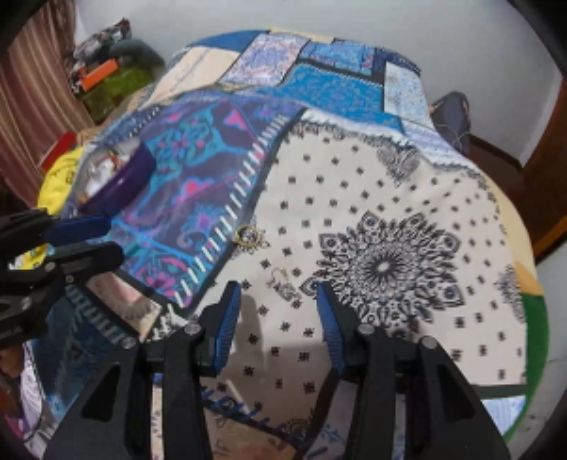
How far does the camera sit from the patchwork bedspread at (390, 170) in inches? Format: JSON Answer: {"result_in": 6.4}
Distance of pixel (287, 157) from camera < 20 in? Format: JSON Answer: {"result": true}
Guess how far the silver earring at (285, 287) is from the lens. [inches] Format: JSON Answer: {"result_in": 5.5}
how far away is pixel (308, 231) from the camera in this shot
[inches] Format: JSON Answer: {"result_in": 6.2}
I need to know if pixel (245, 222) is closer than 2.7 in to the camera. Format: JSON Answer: {"result": false}
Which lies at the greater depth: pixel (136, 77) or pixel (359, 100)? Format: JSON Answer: {"result": "pixel (136, 77)"}
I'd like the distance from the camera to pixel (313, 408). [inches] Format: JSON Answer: {"result_in": 3.1}
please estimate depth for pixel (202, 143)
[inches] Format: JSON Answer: {"result_in": 7.3}
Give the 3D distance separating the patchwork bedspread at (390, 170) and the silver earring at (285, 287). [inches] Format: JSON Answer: {"result_in": 5.1}
